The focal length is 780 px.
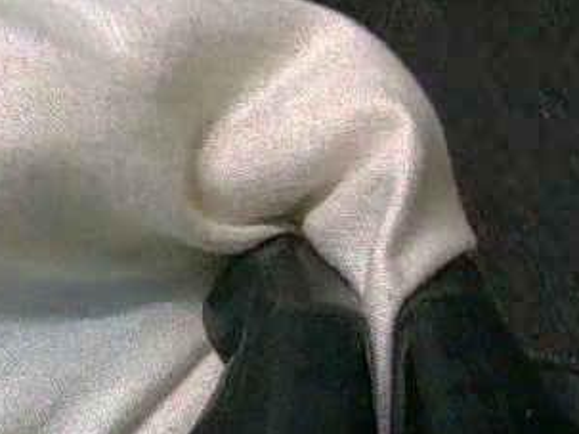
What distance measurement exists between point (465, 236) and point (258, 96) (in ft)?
0.097

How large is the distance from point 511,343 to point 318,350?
1.8 centimetres

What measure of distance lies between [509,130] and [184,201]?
0.196m

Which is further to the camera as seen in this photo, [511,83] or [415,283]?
[511,83]

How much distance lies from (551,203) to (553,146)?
18 mm

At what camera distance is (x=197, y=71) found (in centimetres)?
9.0

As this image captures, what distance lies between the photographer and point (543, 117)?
25.2cm

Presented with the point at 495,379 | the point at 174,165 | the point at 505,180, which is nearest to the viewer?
the point at 495,379

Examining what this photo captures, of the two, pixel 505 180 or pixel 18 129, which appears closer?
pixel 18 129

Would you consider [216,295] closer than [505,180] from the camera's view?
Yes

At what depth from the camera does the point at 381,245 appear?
0.079 meters

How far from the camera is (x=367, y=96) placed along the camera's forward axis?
0.287ft

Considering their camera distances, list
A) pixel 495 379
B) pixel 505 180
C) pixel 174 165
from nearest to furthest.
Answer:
pixel 495 379 < pixel 174 165 < pixel 505 180

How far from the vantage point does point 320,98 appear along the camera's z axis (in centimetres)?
8.9

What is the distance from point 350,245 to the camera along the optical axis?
3.20 inches

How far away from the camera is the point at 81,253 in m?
0.087

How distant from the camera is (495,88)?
0.268m

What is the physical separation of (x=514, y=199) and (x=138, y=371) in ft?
0.630

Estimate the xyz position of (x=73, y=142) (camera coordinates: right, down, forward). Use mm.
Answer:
(-21, -7, 77)

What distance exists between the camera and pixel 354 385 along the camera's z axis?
0.218 feet

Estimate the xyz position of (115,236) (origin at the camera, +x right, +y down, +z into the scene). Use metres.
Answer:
(-0.019, 0.002, 0.087)

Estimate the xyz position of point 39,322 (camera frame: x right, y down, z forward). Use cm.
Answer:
(-3.0, 1.3, 9.2)

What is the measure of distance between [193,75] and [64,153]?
20mm
